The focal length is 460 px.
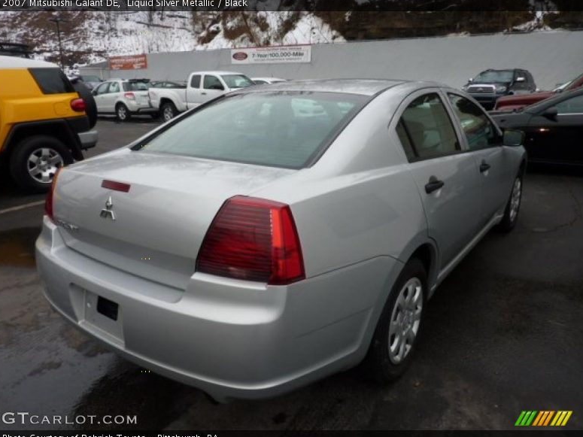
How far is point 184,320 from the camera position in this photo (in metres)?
1.75

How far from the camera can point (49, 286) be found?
233cm

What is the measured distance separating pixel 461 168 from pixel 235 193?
178 cm

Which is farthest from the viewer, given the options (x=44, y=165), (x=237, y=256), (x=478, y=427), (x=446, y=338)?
(x=44, y=165)

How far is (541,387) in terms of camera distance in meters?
2.43

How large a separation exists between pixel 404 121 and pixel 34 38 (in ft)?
288

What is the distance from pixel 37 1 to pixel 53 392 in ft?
246

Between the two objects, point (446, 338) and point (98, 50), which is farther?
point (98, 50)

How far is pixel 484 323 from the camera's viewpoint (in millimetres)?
3076

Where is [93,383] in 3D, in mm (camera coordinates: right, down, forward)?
(-1062, 884, 2476)

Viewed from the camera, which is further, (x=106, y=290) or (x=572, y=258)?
(x=572, y=258)

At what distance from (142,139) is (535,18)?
132 ft

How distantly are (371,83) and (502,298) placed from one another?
6.10 ft

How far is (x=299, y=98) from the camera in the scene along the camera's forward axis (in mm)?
2769

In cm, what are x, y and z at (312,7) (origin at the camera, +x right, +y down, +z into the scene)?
(223, -2239, 4900)

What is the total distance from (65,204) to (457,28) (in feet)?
132

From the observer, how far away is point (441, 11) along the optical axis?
39.5 metres

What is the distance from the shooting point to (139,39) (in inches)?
2722

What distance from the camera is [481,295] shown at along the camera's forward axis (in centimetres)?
347

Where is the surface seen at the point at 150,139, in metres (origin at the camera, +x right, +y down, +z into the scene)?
(-0.89, -0.50, 2.92)

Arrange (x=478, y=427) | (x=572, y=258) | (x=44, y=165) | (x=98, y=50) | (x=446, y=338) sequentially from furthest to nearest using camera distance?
(x=98, y=50)
(x=44, y=165)
(x=572, y=258)
(x=446, y=338)
(x=478, y=427)

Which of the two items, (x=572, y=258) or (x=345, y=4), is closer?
(x=572, y=258)

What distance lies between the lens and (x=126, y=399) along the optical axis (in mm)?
2350
